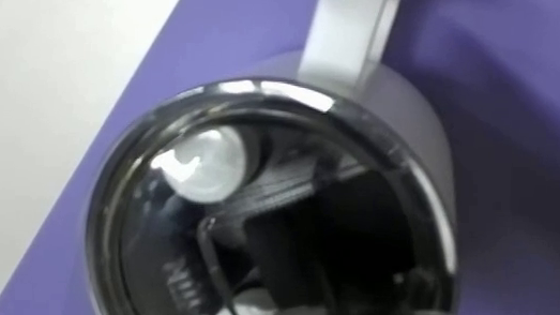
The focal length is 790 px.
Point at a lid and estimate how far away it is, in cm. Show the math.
Location: (268, 209)
Edges: (87, 239), (429, 178)
Size in pixels = √((429 − 87)² + (239 − 178)²) = 347 px
Physical size ≈ 8.0 cm
Distance = focal length × physical size ÷ size in pixels = 790 × 8.0 ÷ 347 = 18.2 cm
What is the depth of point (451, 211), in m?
0.173
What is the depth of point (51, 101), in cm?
29.1
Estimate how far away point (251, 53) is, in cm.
26.4
